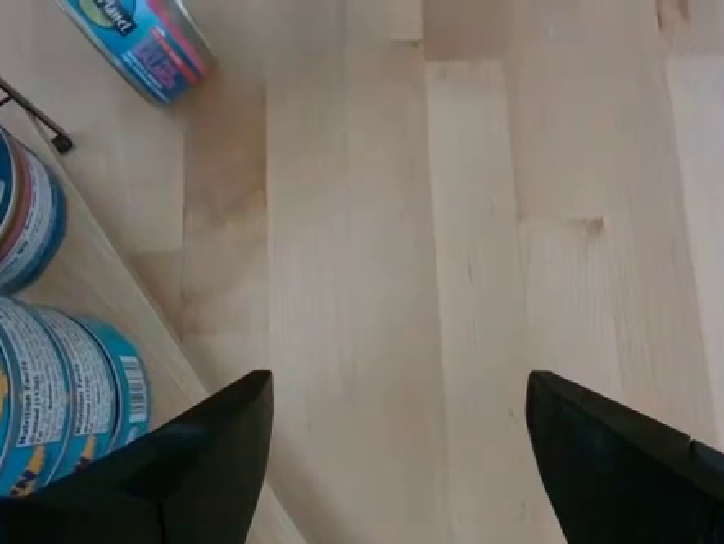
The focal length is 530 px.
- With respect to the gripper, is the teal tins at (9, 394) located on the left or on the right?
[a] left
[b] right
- a
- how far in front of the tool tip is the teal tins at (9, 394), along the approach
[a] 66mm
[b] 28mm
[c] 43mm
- b
